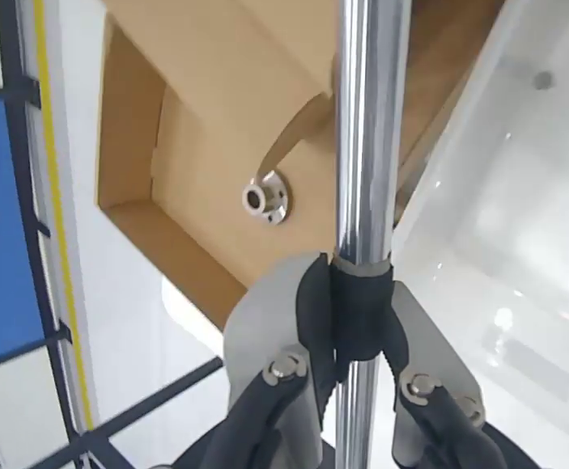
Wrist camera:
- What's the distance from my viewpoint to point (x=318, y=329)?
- 11.0cm
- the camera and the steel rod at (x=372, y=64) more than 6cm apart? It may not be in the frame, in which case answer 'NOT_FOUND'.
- Yep
